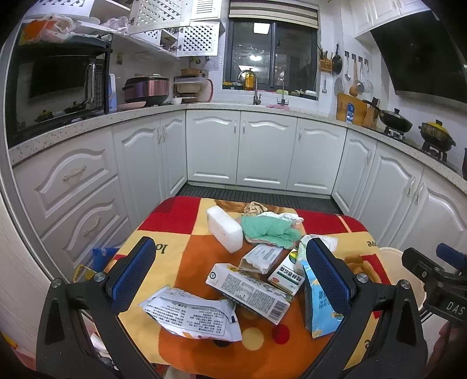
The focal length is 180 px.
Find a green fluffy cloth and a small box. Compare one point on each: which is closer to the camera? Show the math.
Green fluffy cloth: at (274, 231), depth: about 31.9 cm
Small box: at (284, 278), depth: about 24.7 cm
Compare the depths: 24.7 < 31.9
Closer to the camera: small box
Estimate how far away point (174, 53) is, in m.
1.256
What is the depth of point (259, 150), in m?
1.453
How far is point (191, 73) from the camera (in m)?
1.519
